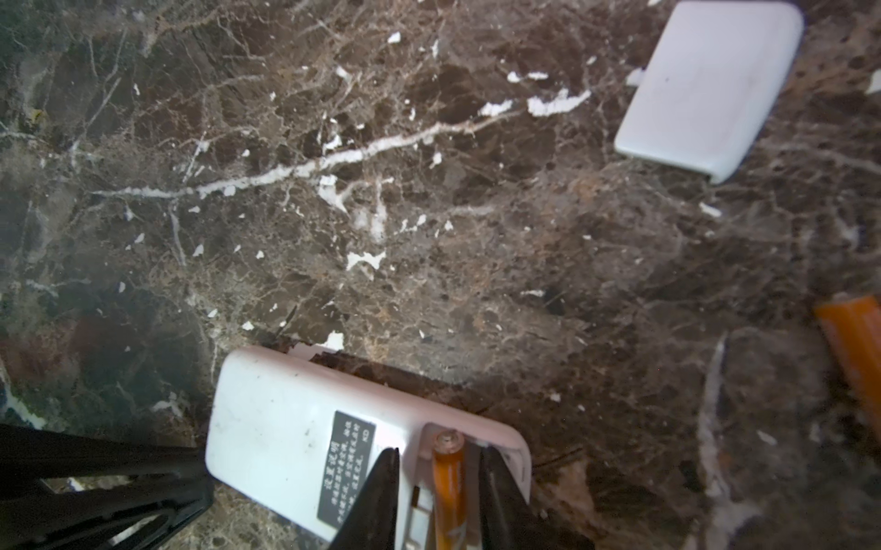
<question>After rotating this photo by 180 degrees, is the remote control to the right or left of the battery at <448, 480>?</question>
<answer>right</answer>
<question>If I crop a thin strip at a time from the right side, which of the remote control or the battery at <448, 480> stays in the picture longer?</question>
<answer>the remote control</answer>
